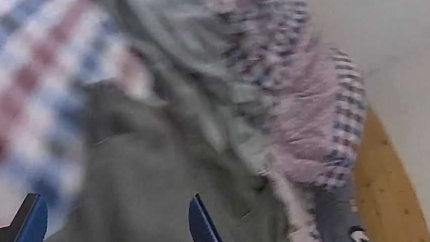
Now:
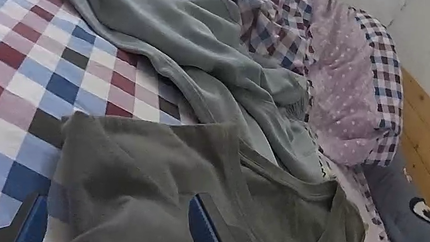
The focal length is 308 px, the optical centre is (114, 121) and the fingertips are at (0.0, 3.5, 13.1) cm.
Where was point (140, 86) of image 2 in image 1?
[136, 74]
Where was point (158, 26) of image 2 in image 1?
[157, 34]
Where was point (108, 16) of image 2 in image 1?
[124, 18]
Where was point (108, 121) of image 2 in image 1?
[108, 109]
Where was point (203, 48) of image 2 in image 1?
[189, 56]
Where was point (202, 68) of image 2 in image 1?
[183, 71]
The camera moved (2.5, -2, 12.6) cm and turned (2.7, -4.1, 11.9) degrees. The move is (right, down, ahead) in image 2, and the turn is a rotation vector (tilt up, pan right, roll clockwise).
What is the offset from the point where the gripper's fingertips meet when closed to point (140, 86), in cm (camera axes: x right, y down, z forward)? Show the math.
Match in image 1: (136, 74)
Lens distortion: too large to triangulate
Depth by eye ~ 29.1 cm
Right of the camera = (x - centre x) * depth / focal length = (140 - 114) * 29.1 / 308 = 2.5 cm
Down from the camera = (y - centre y) * depth / focal length = (86 - 121) * 29.1 / 308 = -3.3 cm
Offset = (right, down, depth) - fingertips = (2.5, -3.3, 29.1) - (0.0, 3.5, 13.1) = (2.5, -6.8, 16.0) cm
Is that point where the fingertips would close? no
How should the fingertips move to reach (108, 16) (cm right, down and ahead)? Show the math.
Match in image 1: (124, 18)
Lens distortion: small
With the camera's turn undone = (124, 18) rotated by (-2.7, 4.1, -11.9) degrees = (126, 31)
Disparity in x = 126 - 108 = 18 px
Pixels from centre = 126 - 114 = 12 px
Depth = (focal length * move right - pixels from centre * move ahead) / disparity = (308 * 2.5 - 12 * 12.6) / 18 = (770 - 151.2) / 18 = 618.8 / 18 = 34.4 cm
Right of the camera ~ -0.8 cm
Down from the camera ~ -12.3 cm
Offset = (right, down, depth) - fingertips = (-0.8, -12.3, 34.4) - (0.0, 3.5, 13.1) = (-0.8, -15.8, 21.3) cm
Is that point where the fingertips would close? no
